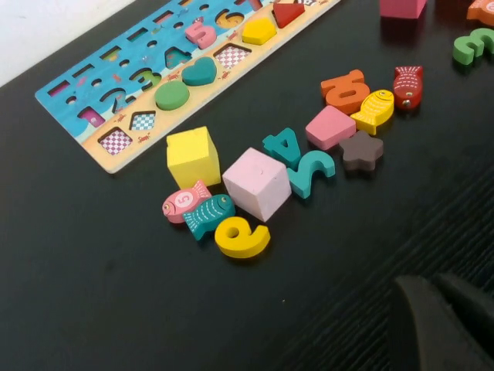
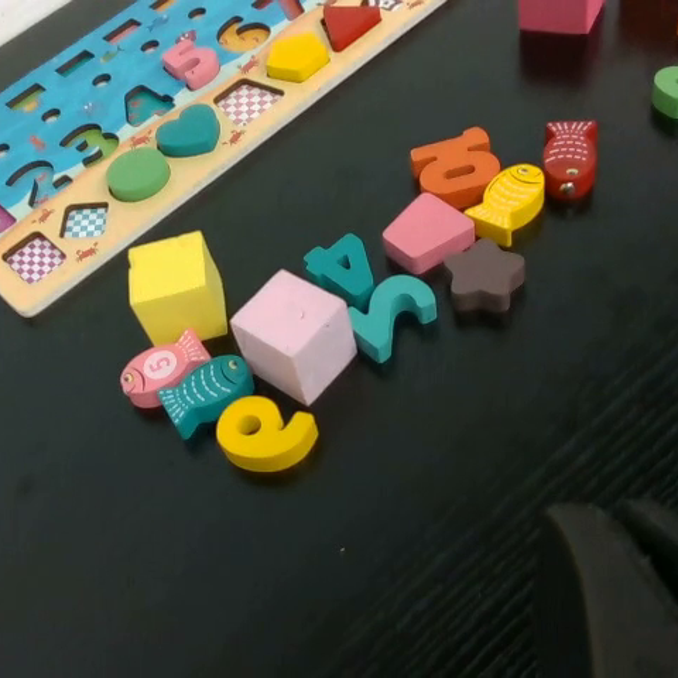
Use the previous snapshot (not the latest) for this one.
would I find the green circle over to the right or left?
left
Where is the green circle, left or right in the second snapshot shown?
left
